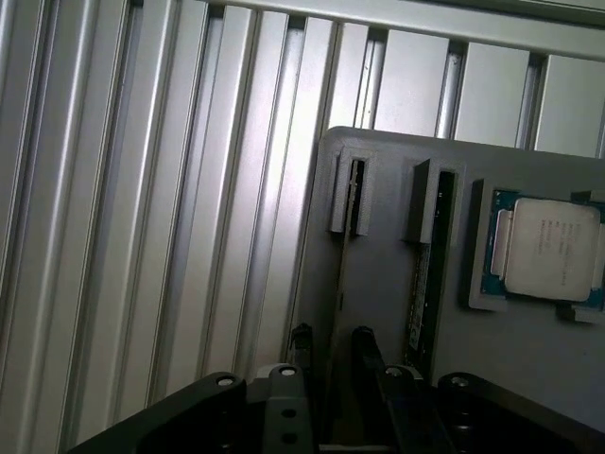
Question: What's the camera depth reading for the square silver processor chip? [m] Leave out the unit.
Answer: 0.157

Question: How wide is the square silver processor chip where the fingers would close on it? [m] Leave out the unit.
Answer: 0.039

